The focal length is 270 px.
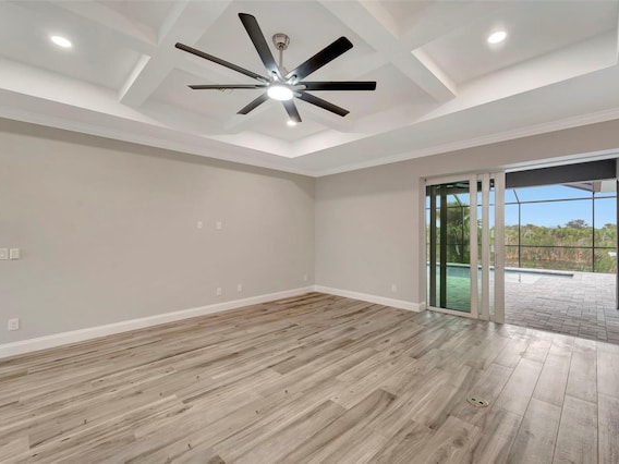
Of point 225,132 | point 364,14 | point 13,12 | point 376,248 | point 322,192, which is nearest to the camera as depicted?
point 364,14

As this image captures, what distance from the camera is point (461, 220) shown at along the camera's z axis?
4456 millimetres

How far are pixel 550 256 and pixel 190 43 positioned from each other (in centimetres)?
1196

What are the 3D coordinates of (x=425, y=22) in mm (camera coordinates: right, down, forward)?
(890, -1596, 2029)

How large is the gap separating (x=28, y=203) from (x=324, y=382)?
13.3 ft

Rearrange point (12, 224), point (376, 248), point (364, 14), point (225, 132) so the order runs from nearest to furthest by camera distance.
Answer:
point (364, 14)
point (12, 224)
point (225, 132)
point (376, 248)

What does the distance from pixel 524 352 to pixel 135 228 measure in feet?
17.8

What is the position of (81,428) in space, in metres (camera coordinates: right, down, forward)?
(-1.65, 1.43, 2.08)

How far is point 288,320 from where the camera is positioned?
4377mm

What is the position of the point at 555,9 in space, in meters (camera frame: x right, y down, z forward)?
(1.93, -1.74, 2.03)

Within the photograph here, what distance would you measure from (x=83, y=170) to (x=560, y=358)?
20.6 feet

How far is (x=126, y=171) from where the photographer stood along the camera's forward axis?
4149 millimetres

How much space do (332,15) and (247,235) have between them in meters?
3.97

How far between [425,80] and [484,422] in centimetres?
312

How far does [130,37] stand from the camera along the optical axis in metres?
2.35

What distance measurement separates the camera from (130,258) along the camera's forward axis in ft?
13.6

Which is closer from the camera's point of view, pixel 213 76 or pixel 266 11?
pixel 266 11

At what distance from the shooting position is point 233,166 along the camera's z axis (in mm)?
5267

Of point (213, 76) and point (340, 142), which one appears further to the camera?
point (340, 142)

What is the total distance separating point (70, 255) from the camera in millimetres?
3732

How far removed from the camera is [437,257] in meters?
4.78

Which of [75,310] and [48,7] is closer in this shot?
[48,7]

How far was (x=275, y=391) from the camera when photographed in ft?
8.04
